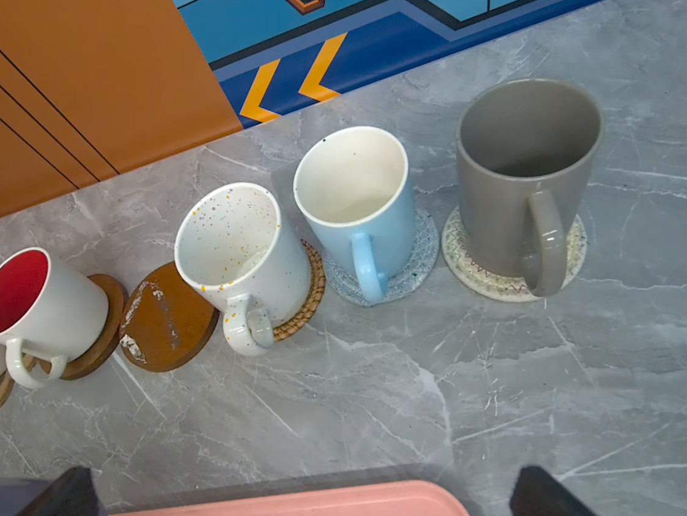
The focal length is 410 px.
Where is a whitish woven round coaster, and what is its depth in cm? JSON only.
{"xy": [484, 280], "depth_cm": 33.0}
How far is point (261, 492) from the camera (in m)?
0.314
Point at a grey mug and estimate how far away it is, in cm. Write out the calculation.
Location: (519, 181)
Edge pixels: (457, 162), (581, 196)
Span in pixels = √((581 − 457)² + (196 − 162)²) = 129 px
Real span ≈ 7.6 cm
Distance from the camera = focal length × real span / span in pixels = 410 × 7.6 / 129 = 24.2 cm
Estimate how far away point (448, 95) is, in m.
0.448
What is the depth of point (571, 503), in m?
0.078
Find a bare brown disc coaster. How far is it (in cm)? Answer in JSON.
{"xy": [173, 322], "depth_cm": 40.6}
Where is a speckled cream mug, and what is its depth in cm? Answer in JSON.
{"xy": [238, 251], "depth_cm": 39.0}
